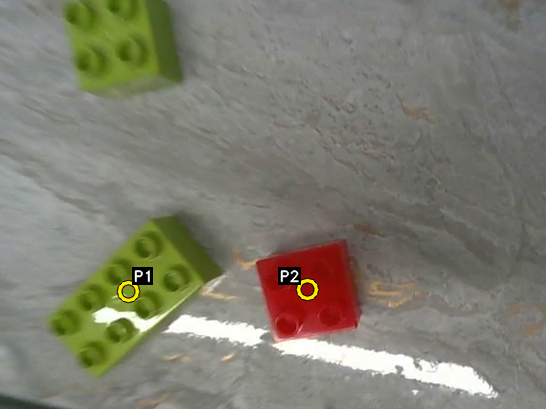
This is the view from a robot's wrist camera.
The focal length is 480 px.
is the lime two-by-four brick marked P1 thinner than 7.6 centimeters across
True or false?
true
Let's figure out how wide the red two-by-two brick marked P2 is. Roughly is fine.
around 3 centimeters
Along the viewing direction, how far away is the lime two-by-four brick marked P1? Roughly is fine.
around 18 centimeters
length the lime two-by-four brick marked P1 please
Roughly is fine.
around 7 centimeters
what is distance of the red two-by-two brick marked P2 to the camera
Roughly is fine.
around 17 centimeters
